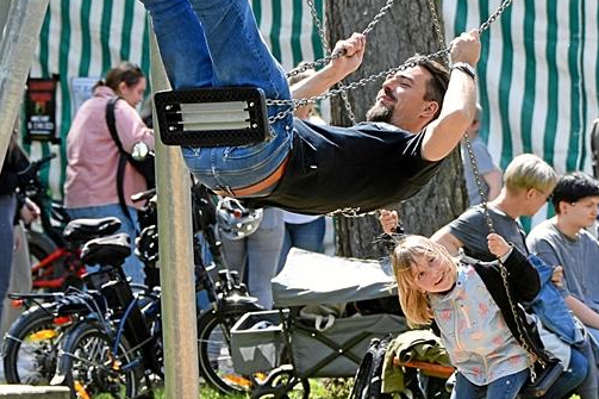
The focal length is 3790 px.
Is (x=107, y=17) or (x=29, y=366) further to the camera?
(x=107, y=17)

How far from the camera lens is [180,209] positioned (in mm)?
13424

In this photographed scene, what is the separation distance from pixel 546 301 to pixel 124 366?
327 centimetres

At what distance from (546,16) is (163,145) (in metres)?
13.5

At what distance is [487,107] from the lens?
26.6 m

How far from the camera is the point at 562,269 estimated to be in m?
16.9

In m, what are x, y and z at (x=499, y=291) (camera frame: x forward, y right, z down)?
(14.32, 0.76, 0.35)

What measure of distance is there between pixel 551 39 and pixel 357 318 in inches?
335

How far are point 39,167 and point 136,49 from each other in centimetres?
141

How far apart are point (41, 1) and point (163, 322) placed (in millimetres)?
1581

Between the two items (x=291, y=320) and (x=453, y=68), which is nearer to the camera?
(x=453, y=68)

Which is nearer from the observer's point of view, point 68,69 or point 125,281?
point 125,281

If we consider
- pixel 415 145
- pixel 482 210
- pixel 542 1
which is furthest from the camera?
pixel 542 1

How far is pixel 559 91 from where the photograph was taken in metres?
26.6

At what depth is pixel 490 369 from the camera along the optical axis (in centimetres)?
1452

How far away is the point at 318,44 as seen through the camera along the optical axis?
27.4 meters

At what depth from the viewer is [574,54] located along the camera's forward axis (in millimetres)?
26578

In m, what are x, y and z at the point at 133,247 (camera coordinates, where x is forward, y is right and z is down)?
(21.95, -0.96, 0.28)

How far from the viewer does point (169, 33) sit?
11.1 m

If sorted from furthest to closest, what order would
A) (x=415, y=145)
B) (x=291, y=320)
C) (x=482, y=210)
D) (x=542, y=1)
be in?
1. (x=542, y=1)
2. (x=291, y=320)
3. (x=482, y=210)
4. (x=415, y=145)

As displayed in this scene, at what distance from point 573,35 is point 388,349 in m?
9.72

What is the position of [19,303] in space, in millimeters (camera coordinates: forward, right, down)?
(21951, -1619, 599)

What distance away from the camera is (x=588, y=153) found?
2665cm
